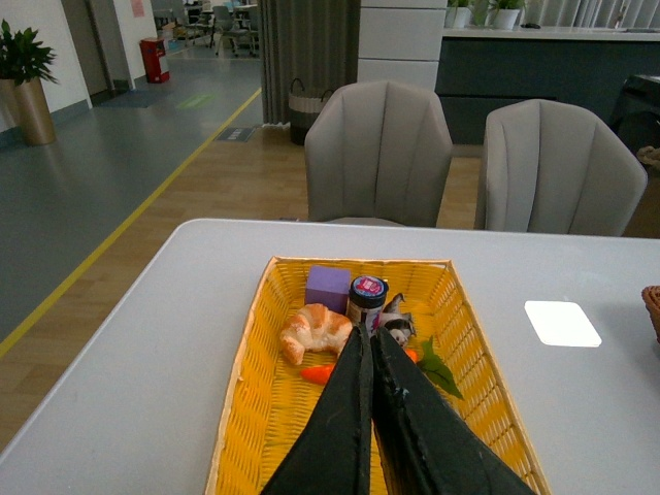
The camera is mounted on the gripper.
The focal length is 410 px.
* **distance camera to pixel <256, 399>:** 0.45 m
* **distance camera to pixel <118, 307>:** 0.65 m
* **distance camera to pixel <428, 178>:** 1.12 m
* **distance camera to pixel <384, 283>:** 0.54 m
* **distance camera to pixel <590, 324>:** 0.62 m
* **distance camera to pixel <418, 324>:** 0.59 m
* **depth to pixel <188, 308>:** 0.64 m
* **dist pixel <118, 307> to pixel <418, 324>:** 0.47 m
